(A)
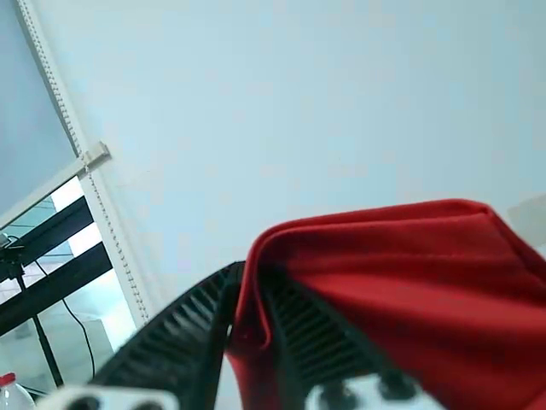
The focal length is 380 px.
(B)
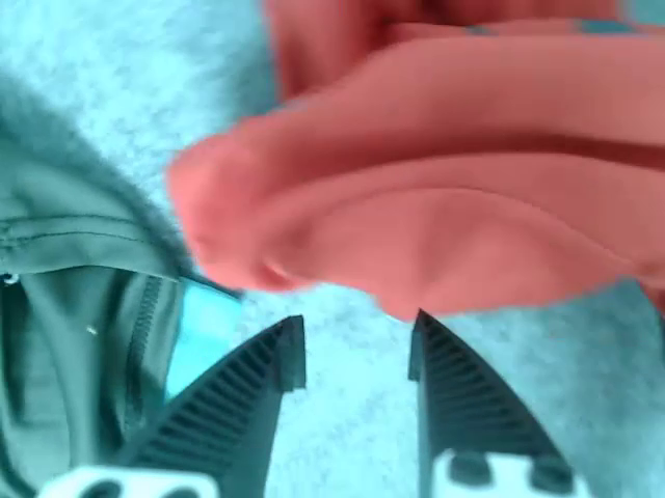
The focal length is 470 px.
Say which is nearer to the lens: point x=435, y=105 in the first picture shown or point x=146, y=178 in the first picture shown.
Should be point x=435, y=105 in the first picture shown.
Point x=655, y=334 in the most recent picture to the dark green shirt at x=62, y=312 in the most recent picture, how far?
Estimated: 9 in.
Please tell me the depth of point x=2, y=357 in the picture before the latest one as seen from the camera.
The camera is 44 in from point x=2, y=357 in the picture before the latest one.
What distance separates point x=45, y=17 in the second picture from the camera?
I'd say 6 in.
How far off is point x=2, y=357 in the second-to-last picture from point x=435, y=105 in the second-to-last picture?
Roughly 52 in.
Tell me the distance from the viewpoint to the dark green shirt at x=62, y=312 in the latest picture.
I'd say 6 in.
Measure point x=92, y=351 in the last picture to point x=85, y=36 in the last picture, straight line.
4 in
